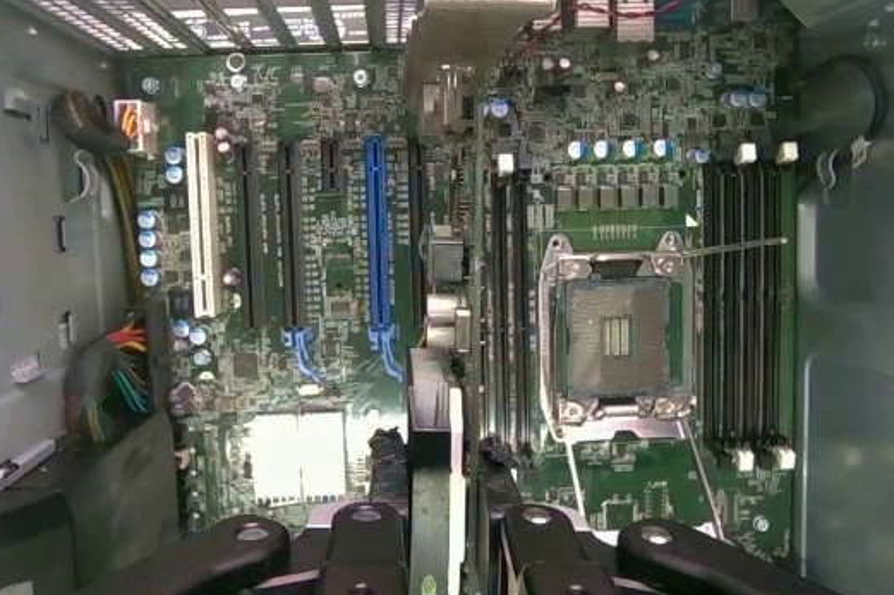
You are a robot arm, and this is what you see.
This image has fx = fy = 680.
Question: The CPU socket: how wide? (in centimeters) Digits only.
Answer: 7.6

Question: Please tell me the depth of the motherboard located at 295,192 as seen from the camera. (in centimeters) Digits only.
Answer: 32.4

